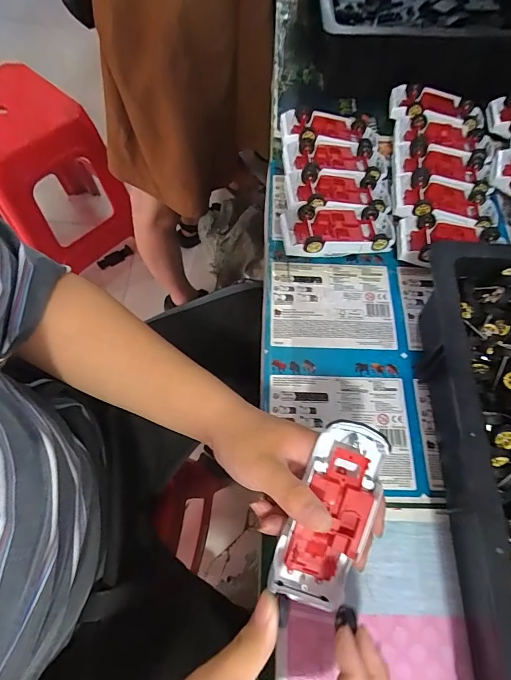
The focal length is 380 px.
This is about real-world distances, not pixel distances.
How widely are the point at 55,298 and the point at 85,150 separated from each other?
30.72 inches

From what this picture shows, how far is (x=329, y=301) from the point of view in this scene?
0.42 meters

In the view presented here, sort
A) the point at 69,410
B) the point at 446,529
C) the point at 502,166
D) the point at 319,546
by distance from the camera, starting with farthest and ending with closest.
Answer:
the point at 502,166, the point at 69,410, the point at 446,529, the point at 319,546

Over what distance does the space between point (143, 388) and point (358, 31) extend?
1.715 feet

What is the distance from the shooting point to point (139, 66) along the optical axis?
0.55 m

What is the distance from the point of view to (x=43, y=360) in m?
0.36

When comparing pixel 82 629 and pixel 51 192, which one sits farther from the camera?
pixel 51 192

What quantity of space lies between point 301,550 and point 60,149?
1050 millimetres

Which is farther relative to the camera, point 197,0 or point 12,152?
point 12,152

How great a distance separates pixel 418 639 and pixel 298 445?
0.592 ft

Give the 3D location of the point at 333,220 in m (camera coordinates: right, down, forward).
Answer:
(0.088, -0.132, 0.436)

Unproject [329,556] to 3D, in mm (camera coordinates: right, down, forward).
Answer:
(54, 158, 265)

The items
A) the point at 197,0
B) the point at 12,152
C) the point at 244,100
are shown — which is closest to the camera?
the point at 197,0

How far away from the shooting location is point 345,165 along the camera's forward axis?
0.48 metres

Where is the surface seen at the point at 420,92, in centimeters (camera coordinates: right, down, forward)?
(23.2, -34.4, 55.4)

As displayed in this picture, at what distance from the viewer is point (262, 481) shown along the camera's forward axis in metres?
0.26

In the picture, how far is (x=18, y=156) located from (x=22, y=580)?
3.305 ft

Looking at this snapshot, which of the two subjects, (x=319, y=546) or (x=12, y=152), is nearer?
(x=319, y=546)

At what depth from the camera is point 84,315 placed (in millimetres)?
353

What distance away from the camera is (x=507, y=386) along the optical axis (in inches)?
12.69

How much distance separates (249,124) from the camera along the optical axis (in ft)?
2.48

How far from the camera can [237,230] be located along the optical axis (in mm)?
1143

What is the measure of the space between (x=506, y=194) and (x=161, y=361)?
46.9 centimetres
